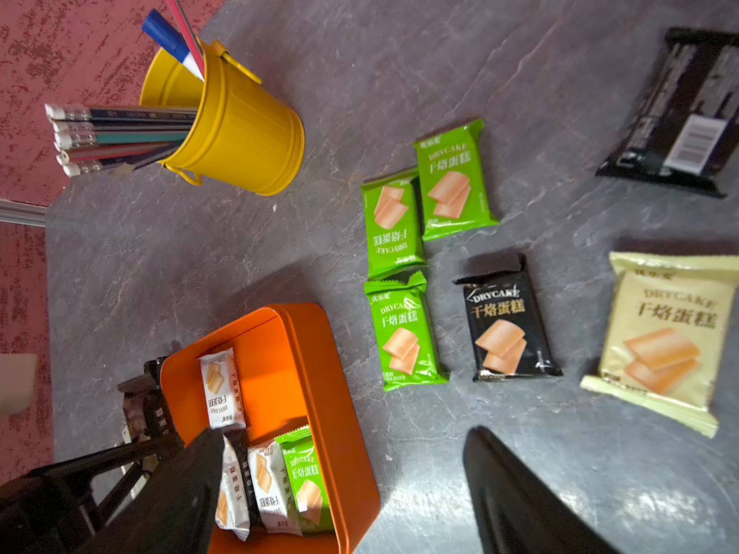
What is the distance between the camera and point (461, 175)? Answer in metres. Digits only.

0.229

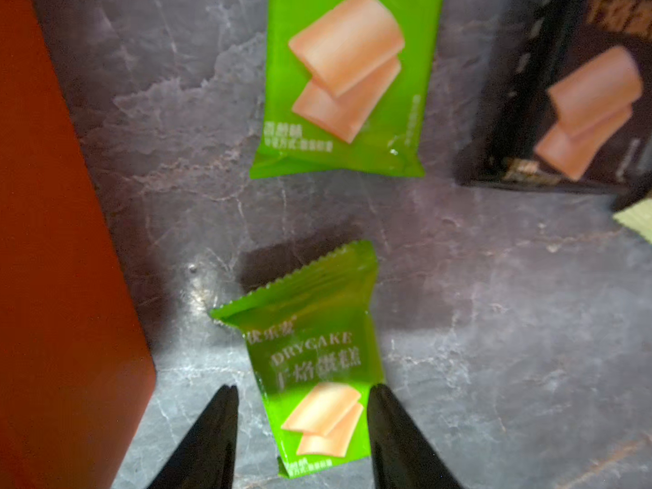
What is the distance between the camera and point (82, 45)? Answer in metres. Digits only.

0.077

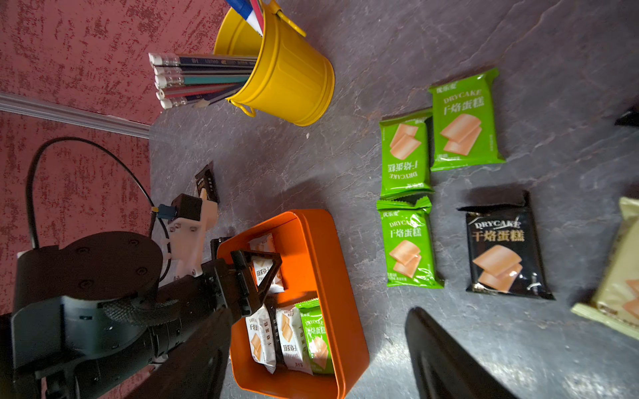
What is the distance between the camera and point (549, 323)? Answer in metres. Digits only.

0.166

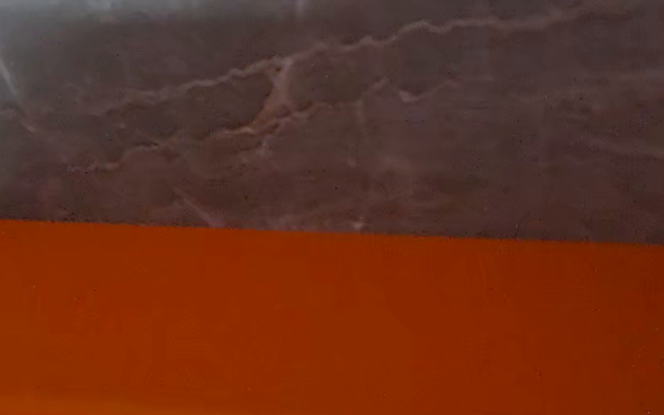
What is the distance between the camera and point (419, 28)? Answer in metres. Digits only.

0.099

